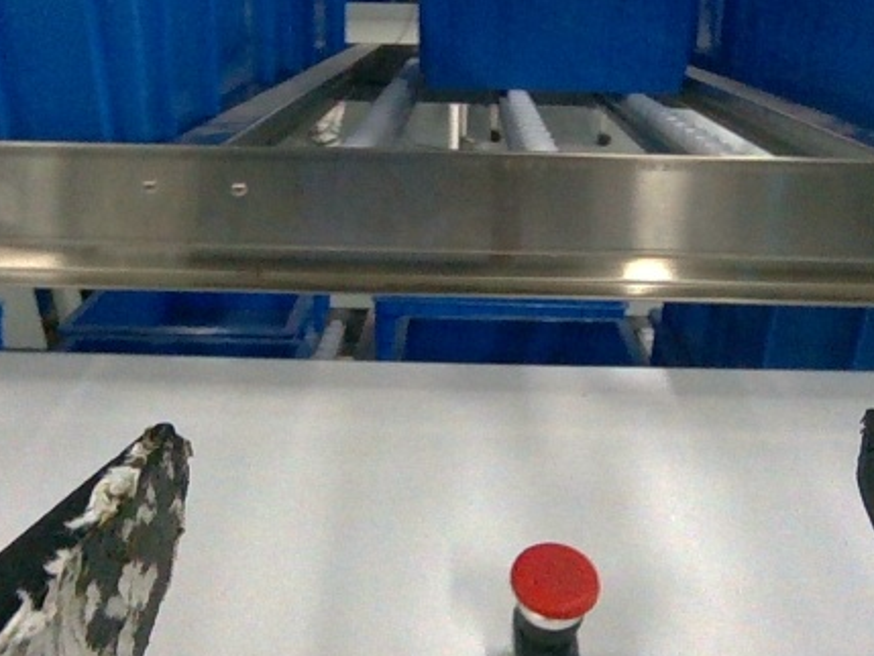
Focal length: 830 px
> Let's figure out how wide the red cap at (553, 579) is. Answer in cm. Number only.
3.7
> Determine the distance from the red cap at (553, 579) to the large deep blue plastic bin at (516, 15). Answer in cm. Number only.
75.1
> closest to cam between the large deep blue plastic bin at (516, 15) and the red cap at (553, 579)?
red cap
